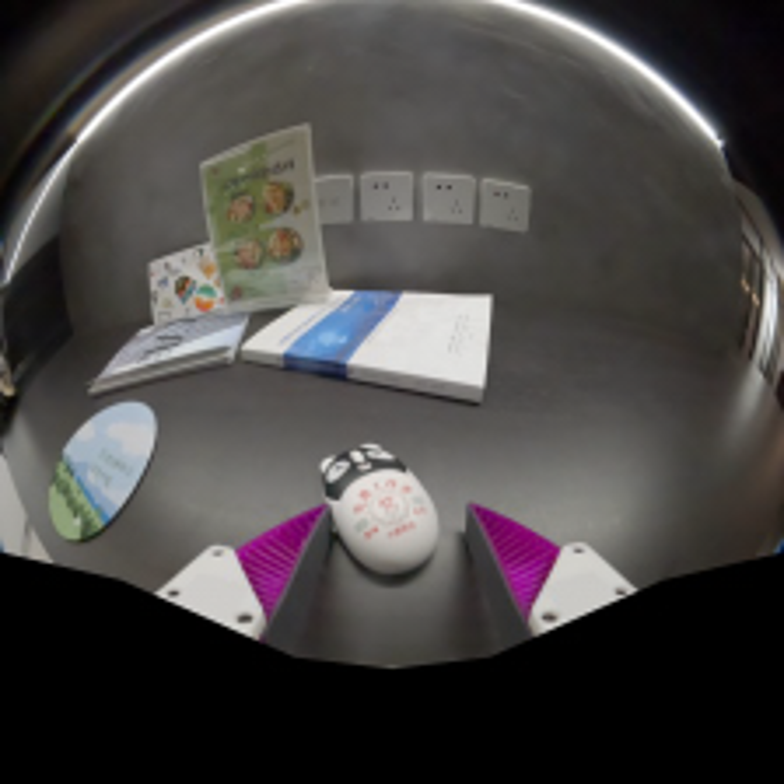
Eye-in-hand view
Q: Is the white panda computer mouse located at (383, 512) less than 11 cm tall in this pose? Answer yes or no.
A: Yes
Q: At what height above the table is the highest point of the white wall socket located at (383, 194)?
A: It reaches 23.2 cm.
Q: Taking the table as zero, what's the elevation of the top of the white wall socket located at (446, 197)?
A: Its top is 23.1 cm up.
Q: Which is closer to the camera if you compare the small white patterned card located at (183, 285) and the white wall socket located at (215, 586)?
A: The white wall socket sits closer.
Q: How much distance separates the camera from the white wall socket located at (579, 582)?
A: 6.7 cm, roughly.
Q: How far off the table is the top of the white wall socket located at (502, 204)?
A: Its top is 23.1 cm up.
